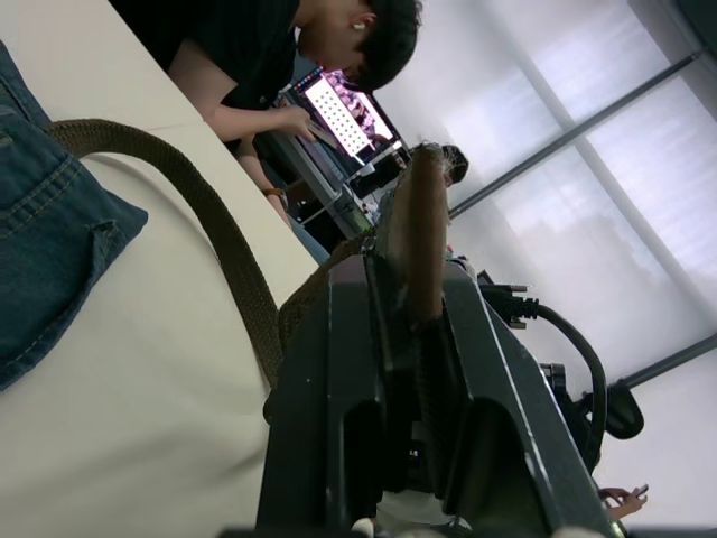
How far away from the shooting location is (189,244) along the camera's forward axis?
0.324m

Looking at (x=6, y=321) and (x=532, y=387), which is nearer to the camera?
(x=532, y=387)

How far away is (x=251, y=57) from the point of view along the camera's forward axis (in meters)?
0.802

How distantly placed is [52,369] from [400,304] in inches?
7.50

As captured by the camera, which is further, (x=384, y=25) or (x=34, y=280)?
(x=384, y=25)

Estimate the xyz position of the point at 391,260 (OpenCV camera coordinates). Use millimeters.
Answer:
(6, -1, 77)

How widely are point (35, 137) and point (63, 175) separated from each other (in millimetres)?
23

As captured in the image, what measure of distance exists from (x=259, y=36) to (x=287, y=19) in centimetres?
6.5

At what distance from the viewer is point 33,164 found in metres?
0.225

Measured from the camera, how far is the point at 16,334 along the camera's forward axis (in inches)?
7.03

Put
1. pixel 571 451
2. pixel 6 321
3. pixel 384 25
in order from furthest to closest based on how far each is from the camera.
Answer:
1. pixel 384 25
2. pixel 6 321
3. pixel 571 451

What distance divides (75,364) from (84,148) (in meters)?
0.146

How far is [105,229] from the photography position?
0.251 m

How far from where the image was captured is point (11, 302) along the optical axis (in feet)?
0.608

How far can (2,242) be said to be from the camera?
19.7cm

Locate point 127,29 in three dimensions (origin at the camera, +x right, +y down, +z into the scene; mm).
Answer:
(-262, -269, 489)

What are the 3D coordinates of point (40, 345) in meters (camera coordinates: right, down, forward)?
(-0.135, 0.033, 0.183)

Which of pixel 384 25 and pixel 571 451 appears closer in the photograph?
pixel 571 451

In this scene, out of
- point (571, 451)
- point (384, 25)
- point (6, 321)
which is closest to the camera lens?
point (571, 451)

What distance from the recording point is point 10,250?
0.198m

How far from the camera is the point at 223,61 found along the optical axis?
0.787m

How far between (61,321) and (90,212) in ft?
0.245

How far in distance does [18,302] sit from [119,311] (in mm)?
55
